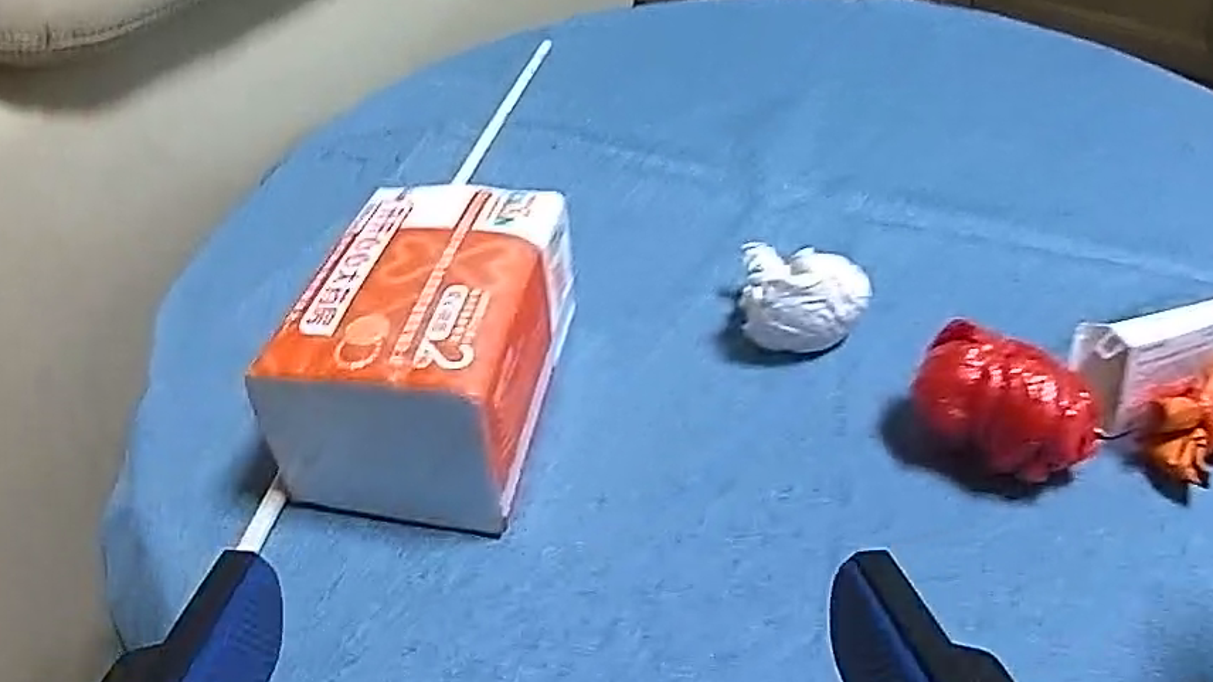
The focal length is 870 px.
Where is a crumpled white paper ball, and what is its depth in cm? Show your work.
Location: (804, 298)
Endpoints: (736, 295), (866, 309)
Size in the image = √((866 − 736)² + (309 − 295)²) = 131 px
True size ≈ 5.9 cm
Depth = focal length × true size / size in the image = 870 × 5.9 / 131 = 39.2 cm
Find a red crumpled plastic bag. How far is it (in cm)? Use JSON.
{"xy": [1002, 407], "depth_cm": 30.5}
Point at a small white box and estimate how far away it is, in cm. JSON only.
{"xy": [1176, 343], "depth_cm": 30.2}
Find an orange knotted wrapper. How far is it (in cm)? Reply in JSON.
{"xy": [1198, 433], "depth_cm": 30.0}
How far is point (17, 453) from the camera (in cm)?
44.7
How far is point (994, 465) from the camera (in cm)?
31.2
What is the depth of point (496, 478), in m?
0.304
